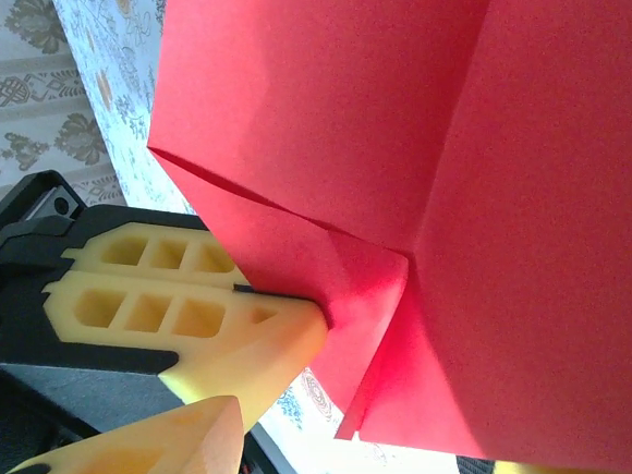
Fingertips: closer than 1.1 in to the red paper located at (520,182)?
No.
